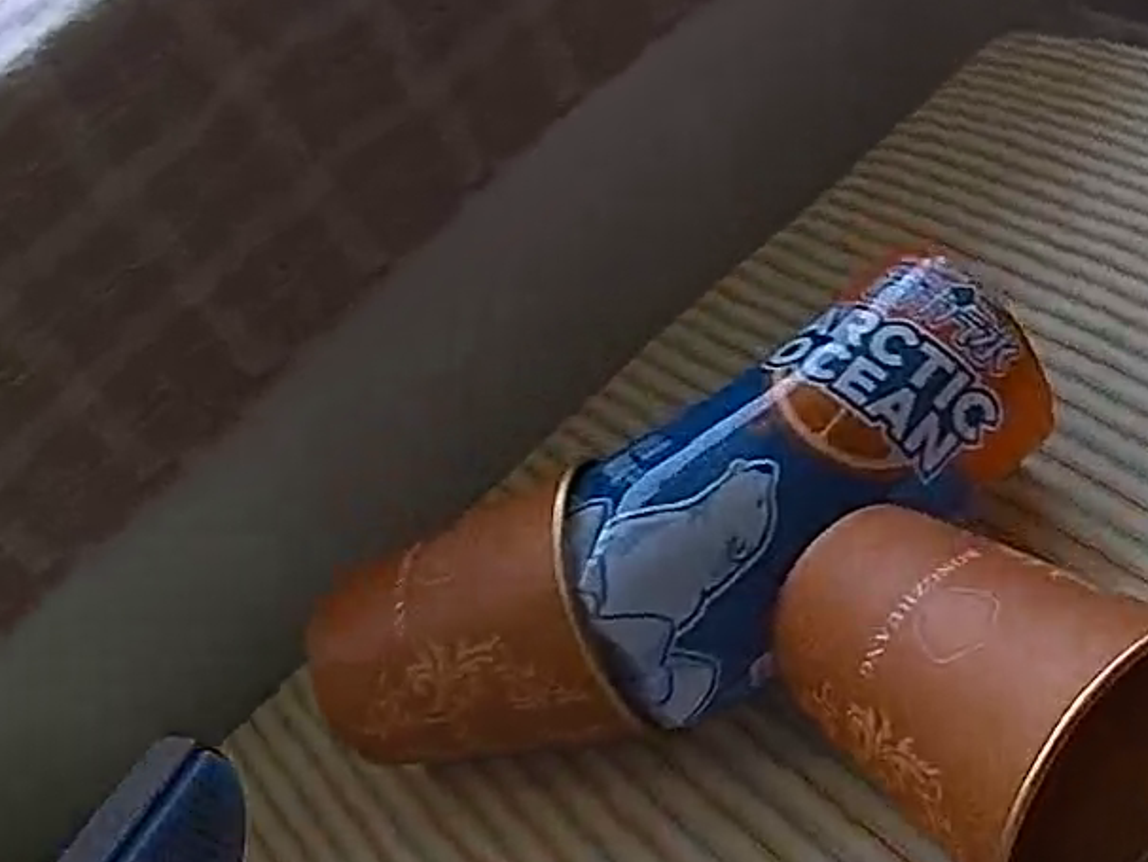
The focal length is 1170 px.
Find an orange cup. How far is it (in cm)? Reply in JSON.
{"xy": [1037, 715], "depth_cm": 18.9}
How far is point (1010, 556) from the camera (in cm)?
22.8
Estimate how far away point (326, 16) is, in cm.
31.8
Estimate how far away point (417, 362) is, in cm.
38.4
